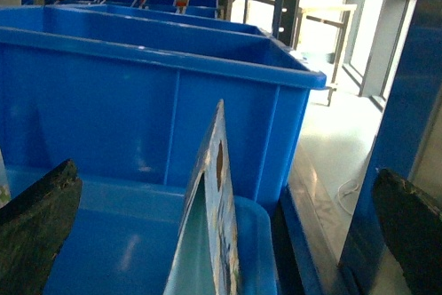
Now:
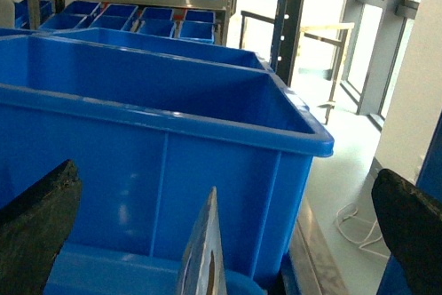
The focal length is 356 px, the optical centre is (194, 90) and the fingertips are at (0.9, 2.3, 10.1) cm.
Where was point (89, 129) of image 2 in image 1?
[108, 69]
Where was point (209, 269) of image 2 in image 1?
[218, 155]
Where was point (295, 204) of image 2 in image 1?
[293, 134]
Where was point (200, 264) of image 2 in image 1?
[208, 149]
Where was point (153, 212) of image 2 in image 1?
[166, 147]
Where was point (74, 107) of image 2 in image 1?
[95, 49]
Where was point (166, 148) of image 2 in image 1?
[178, 85]
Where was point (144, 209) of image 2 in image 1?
[158, 143]
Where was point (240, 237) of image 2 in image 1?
[243, 166]
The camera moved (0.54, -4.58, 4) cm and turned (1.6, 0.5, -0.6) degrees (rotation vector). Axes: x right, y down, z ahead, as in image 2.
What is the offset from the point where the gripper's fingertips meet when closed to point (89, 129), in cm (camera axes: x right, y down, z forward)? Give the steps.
Match in image 1: (108, 69)
Lens distortion: small
With the camera's turn undone = (108, 69) rotated by (-1.6, -0.5, 0.6) degrees = (105, 78)
Disparity in y = 78 - 129 = -51 px
Pixels from centre = 78 - 90 = -12 px
Depth = (focal length · move down - pixels from centre · move ahead) / disparity = (356 · (-4.58) - (-12) · 4) / (-51) = (-1630.48 - (-48)) / (-51) = -1582.48 / (-51) = 31.0 cm
Right of the camera = (x - centre x) · depth / focal length = (89 - 194) · 31.0 / 356 = -9.1 cm
Down from the camera = (y - centre y) · depth / focal length = (129 - 90) · 31.0 / 356 = 3.4 cm
From the fingertips = (right, down, depth) - fingertips = (-9.1, 3.4, 31.0) - (0.9, 2.3, 10.1) = (-10.0, 1.1, 20.9) cm
Between the fingers? no
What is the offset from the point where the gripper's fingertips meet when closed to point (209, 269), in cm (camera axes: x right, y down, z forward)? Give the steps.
Match in image 1: (218, 155)
Lens distortion: small
With the camera's turn undone = (218, 155) rotated by (-1.6, -0.5, 0.6) degrees = (214, 166)
Disparity in y = 166 - 269 = -103 px
Pixels from centre = 166 - 90 = 76 px
Depth = (focal length · move down - pixels from centre · move ahead) / disparity = (356 · (-4.58) - 76 · 4) / (-103) = (-1630.48 - 304) / (-103) = -1934.48 / (-103) = 18.8 cm
Right of the camera = (x - centre x) · depth / focal length = (209 - 194) · 18.8 / 356 = 0.8 cm
Down from the camera = (y - centre y) · depth / focal length = (269 - 90) · 18.8 / 356 = 9.5 cm
From the fingertips = (right, down, depth) - fingertips = (0.8, 9.5, 18.8) - (0.9, 2.3, 10.1) = (-0.1, 7.2, 8.7) cm
Between the fingers? no
